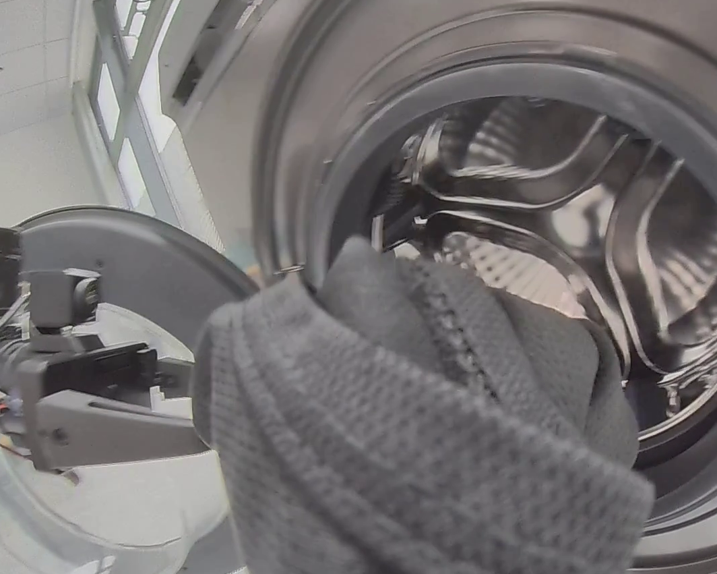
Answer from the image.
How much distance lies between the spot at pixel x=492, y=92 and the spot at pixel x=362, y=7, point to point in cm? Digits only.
8.9
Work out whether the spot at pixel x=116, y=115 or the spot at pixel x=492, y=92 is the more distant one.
spot at pixel x=116, y=115
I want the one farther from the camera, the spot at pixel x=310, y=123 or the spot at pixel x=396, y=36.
spot at pixel x=310, y=123
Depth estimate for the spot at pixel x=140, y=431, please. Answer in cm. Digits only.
11.1
